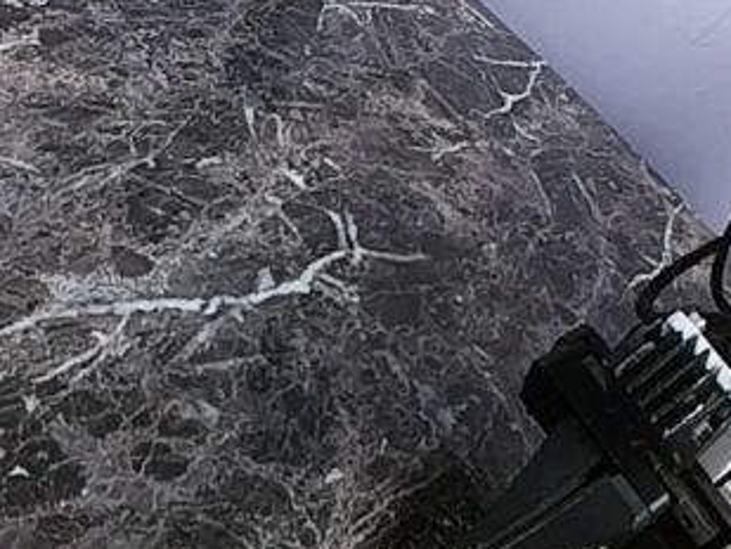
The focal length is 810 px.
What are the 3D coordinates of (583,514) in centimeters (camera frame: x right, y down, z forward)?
(7.1, 7.8, 25.1)

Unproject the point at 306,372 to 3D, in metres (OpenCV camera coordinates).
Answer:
(-0.023, 0.039, 0.317)

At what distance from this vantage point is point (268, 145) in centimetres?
39.8

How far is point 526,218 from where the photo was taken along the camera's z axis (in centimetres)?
49.0

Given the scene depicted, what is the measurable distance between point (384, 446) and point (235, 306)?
0.264 feet

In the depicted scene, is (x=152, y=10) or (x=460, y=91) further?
(x=460, y=91)

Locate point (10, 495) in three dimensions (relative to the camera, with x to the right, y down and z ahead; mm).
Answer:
(-105, 67, 220)

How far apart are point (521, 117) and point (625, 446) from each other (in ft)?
1.228

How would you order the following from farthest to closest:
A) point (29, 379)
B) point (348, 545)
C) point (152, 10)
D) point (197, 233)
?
point (152, 10)
point (197, 233)
point (348, 545)
point (29, 379)

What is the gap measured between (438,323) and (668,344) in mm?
174

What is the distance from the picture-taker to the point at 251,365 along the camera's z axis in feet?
1.001

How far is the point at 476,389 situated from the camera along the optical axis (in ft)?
1.196

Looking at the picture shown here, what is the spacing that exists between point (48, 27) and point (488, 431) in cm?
28.4

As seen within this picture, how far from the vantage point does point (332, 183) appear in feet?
1.336

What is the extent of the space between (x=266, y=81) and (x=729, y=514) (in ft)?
1.048

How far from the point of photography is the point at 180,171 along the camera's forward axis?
1.154 feet

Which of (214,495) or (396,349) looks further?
(396,349)

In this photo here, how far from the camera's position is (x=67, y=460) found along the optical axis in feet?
0.782

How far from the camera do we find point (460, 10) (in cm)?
66.6

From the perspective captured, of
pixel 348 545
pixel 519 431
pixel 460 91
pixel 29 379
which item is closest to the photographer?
pixel 29 379

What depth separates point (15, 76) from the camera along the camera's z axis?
33.3 cm

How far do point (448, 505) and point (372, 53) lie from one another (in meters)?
0.320

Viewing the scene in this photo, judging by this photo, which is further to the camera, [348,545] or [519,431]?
[519,431]
